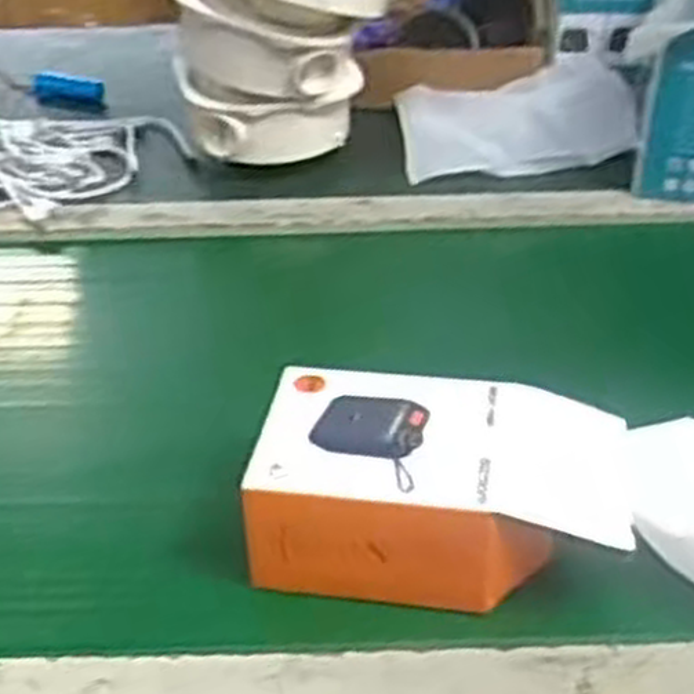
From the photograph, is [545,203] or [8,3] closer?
[545,203]

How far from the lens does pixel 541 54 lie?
3.192ft

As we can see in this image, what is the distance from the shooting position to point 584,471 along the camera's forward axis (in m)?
0.50

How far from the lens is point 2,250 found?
2.727 ft

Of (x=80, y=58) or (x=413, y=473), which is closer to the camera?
(x=413, y=473)

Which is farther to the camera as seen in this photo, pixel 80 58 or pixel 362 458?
pixel 80 58

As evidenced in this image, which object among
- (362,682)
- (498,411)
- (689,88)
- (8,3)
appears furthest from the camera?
(8,3)

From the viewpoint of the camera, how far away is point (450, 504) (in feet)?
1.55

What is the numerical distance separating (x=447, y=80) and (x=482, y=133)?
0.11 metres

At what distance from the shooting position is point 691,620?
19.92 inches

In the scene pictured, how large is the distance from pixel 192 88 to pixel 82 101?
196 millimetres

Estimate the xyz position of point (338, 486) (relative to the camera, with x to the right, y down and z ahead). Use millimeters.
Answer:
(-4, 62, 486)

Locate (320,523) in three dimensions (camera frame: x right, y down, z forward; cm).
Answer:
(-1.2, 7.9, 49.0)

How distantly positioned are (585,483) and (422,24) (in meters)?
0.67

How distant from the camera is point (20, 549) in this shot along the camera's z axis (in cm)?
80.5

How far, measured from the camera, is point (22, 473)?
32.13 inches

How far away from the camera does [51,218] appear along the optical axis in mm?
815

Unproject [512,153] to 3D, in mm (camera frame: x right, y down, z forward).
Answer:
(126, -147, 868)

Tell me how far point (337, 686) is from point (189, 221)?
44.4cm

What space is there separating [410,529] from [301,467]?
0.06 meters

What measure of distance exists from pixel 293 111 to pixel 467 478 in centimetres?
43.4

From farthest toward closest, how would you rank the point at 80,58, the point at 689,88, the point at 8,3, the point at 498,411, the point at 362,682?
the point at 8,3, the point at 80,58, the point at 689,88, the point at 498,411, the point at 362,682

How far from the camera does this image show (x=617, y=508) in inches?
19.19
